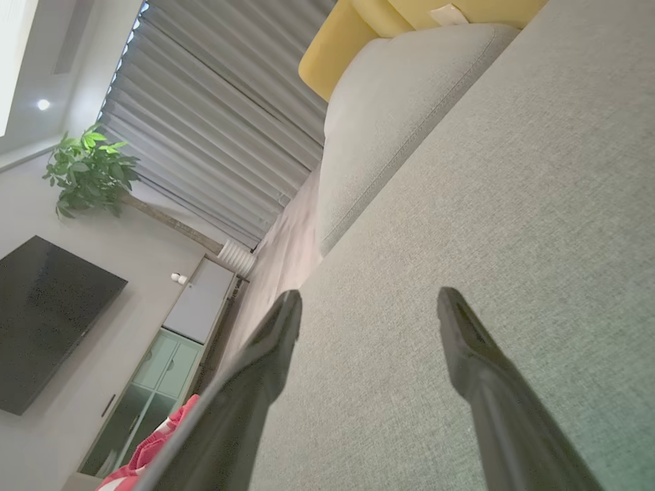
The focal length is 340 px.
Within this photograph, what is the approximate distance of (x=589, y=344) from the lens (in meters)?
0.127

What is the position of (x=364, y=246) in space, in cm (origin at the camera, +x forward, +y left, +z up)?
(36.4, -4.1, -0.1)

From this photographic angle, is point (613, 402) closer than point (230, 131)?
Yes

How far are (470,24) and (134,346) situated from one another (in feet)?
9.728

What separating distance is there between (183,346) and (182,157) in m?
2.407

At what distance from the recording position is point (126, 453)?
1899 mm

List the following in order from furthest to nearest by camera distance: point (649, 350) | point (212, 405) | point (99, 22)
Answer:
point (99, 22), point (649, 350), point (212, 405)

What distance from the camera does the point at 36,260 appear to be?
263.9 cm

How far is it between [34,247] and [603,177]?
11.332 ft

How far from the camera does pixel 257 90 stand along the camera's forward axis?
368.7cm

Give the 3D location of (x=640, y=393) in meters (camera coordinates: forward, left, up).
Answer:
(0.105, -0.115, -0.054)

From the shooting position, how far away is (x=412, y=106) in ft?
2.080

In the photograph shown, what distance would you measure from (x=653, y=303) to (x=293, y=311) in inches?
5.48

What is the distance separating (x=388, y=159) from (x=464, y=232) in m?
0.434

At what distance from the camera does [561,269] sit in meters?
0.154

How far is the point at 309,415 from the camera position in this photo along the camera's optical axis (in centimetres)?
27.3

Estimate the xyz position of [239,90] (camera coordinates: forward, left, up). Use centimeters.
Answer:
(369.8, 89.3, 159.7)

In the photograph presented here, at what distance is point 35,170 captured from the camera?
338.5cm

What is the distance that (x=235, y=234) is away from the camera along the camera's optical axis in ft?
14.739

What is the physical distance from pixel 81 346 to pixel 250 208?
232.8 cm

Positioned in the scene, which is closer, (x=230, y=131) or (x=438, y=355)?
(x=438, y=355)

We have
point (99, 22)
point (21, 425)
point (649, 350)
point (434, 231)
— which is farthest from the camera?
point (99, 22)

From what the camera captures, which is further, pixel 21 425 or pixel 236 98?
pixel 236 98
